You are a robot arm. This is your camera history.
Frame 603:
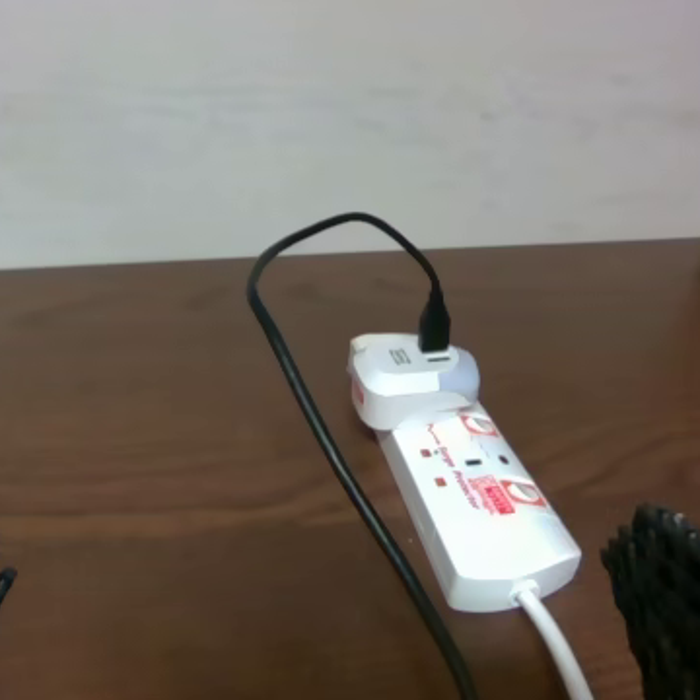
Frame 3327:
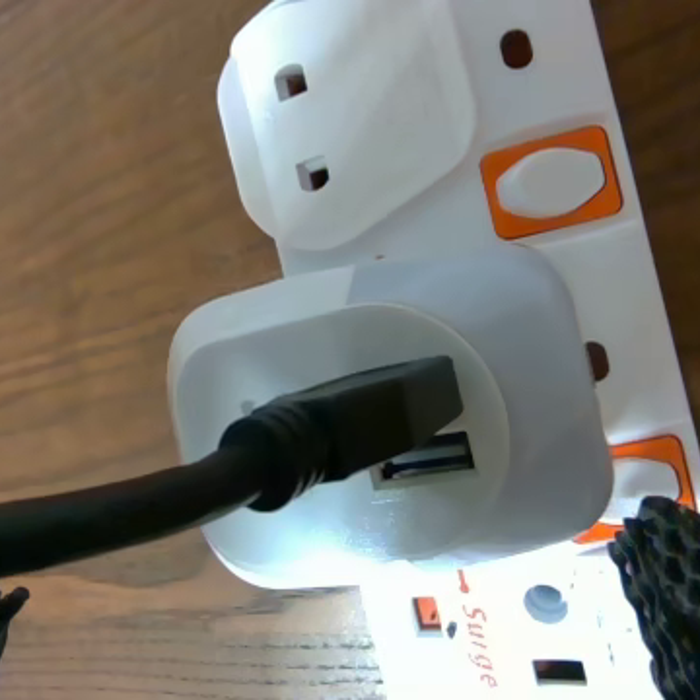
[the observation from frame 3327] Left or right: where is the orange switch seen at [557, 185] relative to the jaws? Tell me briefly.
Right, I think.
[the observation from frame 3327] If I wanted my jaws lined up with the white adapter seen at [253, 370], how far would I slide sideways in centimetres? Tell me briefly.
Maybe 0.5 centimetres left.
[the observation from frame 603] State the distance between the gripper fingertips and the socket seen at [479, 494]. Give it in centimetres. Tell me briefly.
approx 23.6 centimetres
